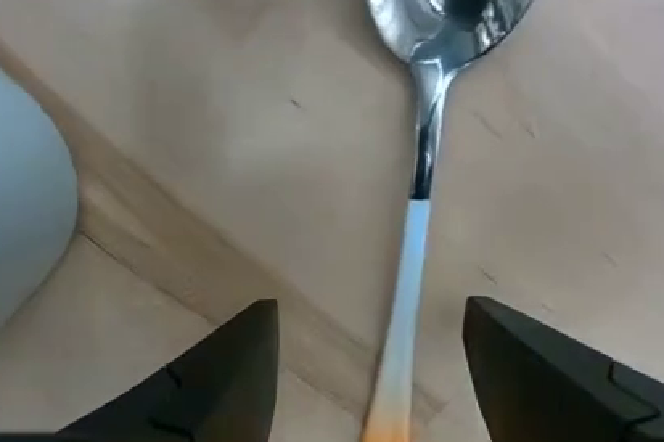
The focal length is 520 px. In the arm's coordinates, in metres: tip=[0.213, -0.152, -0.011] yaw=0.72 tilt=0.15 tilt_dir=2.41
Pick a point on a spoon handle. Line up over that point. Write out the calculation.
Spoon handle: at (394, 386)
Going straight down, the gripper lands at: (384, 328)
Offset right in the picture: about 0.002 m
Offset up in the picture: about -0.013 m
Picture right, in the arm's axes = (cos(yaw), sin(yaw)) = (cos(0.72), sin(0.72)) = (0.752, 0.659)
Picture up, in the arm's axes = (-sin(yaw), cos(yaw)) = (-0.659, 0.752)
Move = offset right * picture right + offset up * picture up = 0.002 * (0.752, 0.659) + (-0.013) * (-0.659, 0.752) = (0.010, -0.008) m
Target = tip + move = (0.213, -0.152) + (0.010, -0.008) = (0.223, -0.160) m
Distance to move = sqrt(0.010^2 + (-0.008)^2) = 0.013 m
Already lined up (within 0.02 m)? 0.013 < 0.02, so yes
